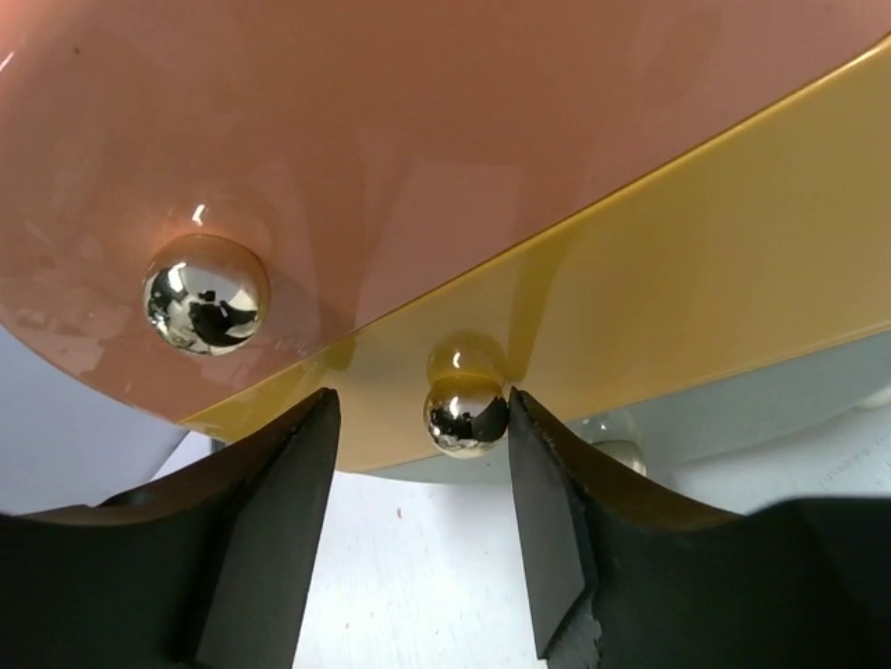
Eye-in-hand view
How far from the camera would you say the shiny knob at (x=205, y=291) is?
0.097 m
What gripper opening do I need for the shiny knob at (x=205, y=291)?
0.021 m
